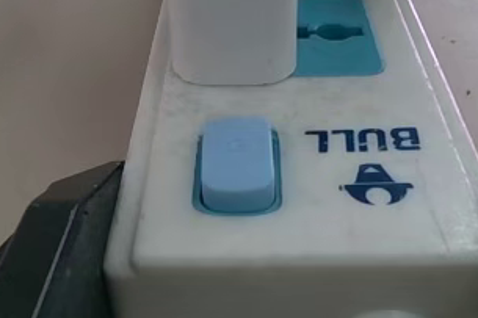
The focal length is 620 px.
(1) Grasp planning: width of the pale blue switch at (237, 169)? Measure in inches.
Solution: 0.4 in.
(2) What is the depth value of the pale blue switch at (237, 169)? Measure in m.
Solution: 0.090 m.
